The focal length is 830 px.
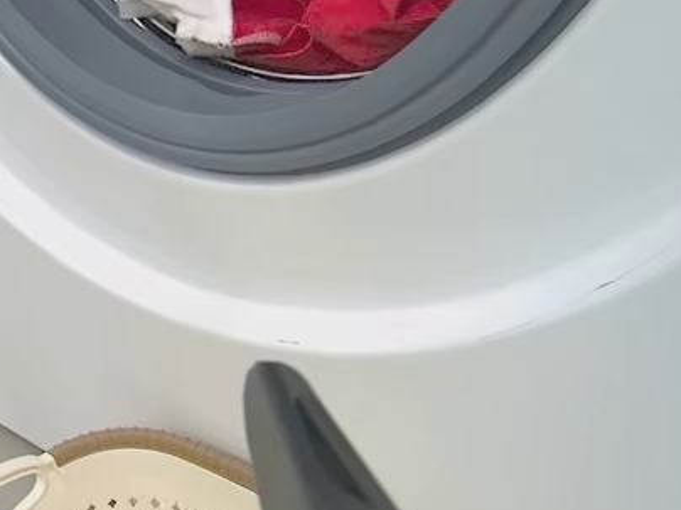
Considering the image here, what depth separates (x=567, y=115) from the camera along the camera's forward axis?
0.315m

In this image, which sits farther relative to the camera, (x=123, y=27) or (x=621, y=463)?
(x=123, y=27)

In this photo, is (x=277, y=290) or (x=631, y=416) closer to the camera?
(x=631, y=416)

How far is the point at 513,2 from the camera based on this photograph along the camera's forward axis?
0.298m

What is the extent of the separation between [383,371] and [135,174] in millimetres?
155

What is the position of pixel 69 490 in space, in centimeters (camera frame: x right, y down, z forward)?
(-15.3, 13.9, 46.1)

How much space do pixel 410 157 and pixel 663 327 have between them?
0.339 feet

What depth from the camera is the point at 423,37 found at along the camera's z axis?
31.7 centimetres

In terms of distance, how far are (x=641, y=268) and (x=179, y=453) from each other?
26.3cm

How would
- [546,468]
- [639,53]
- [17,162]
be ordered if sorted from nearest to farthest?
[639,53] → [546,468] → [17,162]

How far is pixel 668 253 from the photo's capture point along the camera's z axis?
30.4 cm

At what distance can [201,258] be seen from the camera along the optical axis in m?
0.425

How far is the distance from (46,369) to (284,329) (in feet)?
0.682

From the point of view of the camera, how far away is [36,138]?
0.438 meters

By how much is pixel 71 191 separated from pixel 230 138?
120 mm

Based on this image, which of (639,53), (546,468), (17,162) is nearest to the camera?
(639,53)

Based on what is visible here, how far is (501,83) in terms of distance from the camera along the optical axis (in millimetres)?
322

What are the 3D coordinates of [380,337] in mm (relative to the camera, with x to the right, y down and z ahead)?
(15, 36, 381)

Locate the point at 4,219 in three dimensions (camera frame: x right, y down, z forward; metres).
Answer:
(-0.192, -0.024, 0.457)

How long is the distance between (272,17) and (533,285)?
196 millimetres

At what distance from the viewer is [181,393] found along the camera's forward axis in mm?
466

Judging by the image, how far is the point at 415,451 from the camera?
0.401 m

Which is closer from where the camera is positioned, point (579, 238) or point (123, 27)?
point (579, 238)
